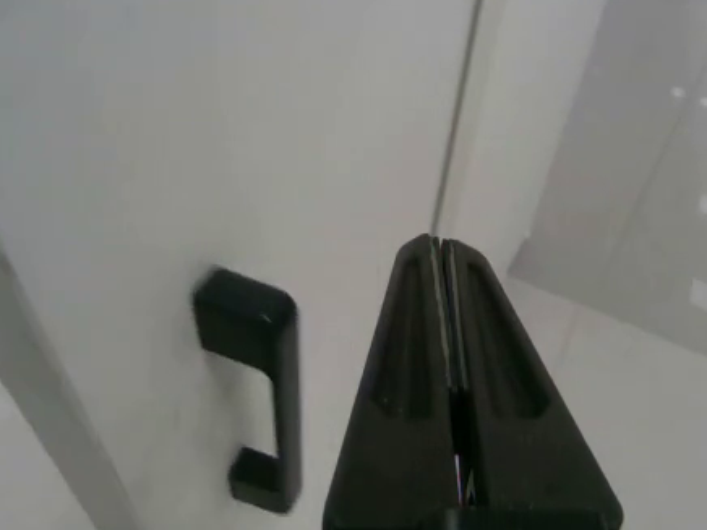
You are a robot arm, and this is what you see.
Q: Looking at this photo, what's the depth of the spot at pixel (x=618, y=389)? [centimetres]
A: about 90.5 cm
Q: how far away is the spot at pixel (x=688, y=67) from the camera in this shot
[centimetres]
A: about 70.9 cm
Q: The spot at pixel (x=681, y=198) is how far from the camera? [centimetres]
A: about 78.8 cm
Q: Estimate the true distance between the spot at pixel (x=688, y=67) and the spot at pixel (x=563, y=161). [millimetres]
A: about 226 mm
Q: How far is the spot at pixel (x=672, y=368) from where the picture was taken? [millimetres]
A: about 946 mm
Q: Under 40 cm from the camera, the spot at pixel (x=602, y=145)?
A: no
